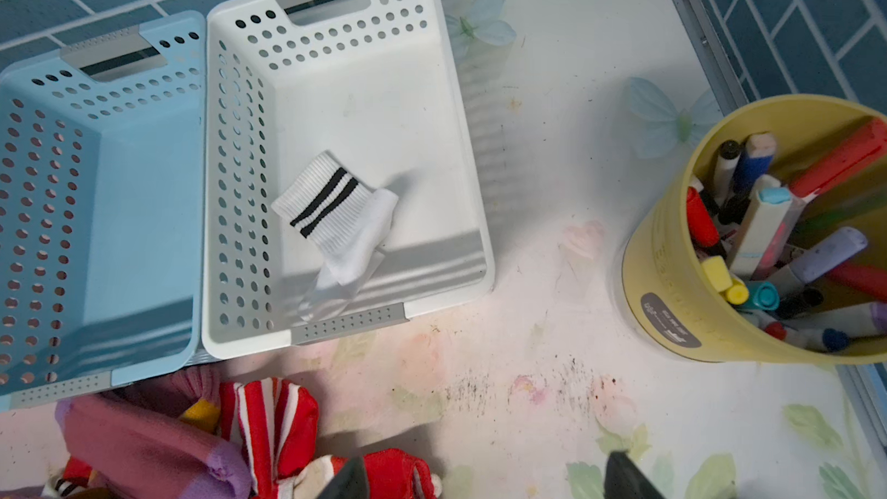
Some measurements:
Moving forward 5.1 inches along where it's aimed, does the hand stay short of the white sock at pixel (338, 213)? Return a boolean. True
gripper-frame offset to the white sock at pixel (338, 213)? 5.2 inches left; 1.3 inches down; 10.5 inches forward.
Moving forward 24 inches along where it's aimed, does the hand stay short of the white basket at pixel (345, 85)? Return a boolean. False
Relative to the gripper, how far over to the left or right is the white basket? 5.7 inches left.
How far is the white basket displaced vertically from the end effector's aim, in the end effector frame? 2.6 inches up.
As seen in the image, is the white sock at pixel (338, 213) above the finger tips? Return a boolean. True.
